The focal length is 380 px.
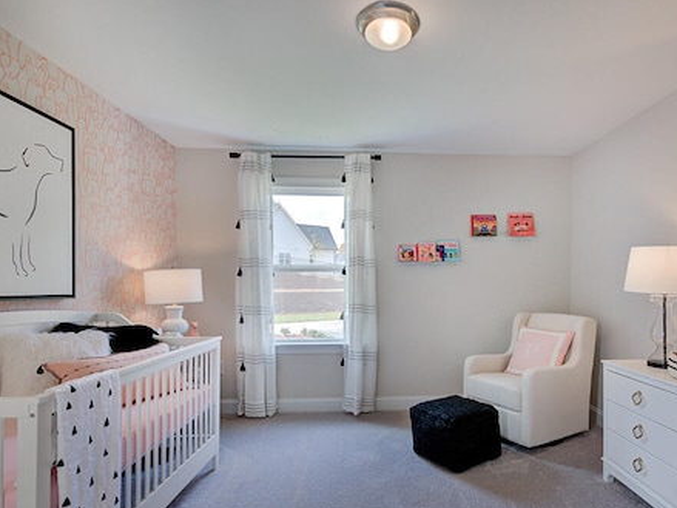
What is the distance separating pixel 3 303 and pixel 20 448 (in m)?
1.05

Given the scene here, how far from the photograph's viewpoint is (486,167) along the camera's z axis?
3.30m

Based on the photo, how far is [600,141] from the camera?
110 inches

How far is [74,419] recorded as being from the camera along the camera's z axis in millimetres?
1323

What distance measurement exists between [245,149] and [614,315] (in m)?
3.22

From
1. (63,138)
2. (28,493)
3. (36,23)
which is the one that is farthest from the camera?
(63,138)

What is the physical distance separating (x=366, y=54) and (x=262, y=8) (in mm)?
514

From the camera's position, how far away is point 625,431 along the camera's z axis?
175 cm

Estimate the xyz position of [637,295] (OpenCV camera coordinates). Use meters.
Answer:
(2.03, 0.28, 2.28)

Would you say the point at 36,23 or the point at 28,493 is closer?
the point at 28,493

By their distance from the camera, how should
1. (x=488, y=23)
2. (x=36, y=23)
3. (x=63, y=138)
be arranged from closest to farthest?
1. (x=488, y=23)
2. (x=36, y=23)
3. (x=63, y=138)

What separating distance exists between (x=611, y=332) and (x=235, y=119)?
123 inches

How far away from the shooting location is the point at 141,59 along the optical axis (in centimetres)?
216

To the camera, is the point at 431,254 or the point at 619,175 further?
the point at 431,254

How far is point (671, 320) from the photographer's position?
1.89 m

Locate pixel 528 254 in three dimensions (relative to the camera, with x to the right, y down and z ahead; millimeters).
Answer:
(1737, 1, 3225)

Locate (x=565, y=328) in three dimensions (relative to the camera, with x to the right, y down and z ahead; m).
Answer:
(1.77, 0.57, 2.69)

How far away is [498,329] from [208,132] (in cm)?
288

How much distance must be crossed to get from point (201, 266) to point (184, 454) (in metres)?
1.70

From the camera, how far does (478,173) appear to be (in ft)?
10.8

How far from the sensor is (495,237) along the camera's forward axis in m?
3.26

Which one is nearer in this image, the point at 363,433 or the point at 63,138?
the point at 63,138

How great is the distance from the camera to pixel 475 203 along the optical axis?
3292mm
